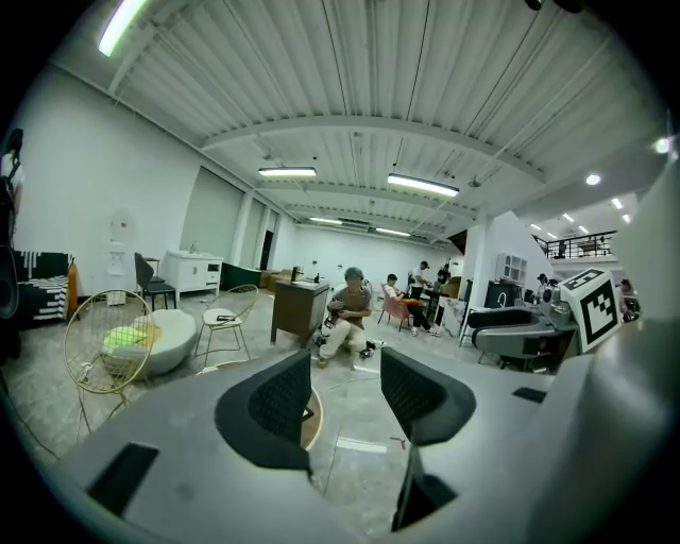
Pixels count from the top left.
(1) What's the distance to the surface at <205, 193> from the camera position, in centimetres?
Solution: roughly 255.9 cm
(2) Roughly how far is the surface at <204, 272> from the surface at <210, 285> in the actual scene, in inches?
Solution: roughly 12.7 in
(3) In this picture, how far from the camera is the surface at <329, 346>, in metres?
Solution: roughly 1.602 m
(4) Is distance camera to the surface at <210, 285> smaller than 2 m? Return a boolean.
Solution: false
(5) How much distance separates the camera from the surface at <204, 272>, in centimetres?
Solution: roughly 245.8 cm
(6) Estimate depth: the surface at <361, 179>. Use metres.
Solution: roughly 2.965 m
